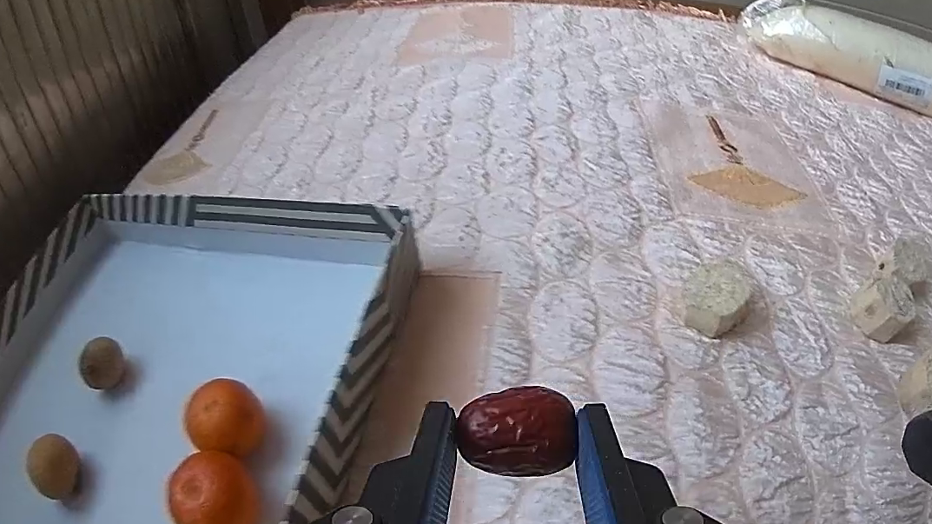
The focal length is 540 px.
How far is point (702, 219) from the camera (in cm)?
27.4
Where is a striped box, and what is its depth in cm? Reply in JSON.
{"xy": [354, 370], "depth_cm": 17.6}
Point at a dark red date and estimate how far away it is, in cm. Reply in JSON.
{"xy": [517, 441], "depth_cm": 11.3}
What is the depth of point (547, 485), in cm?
17.8
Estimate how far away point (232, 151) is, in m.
0.334
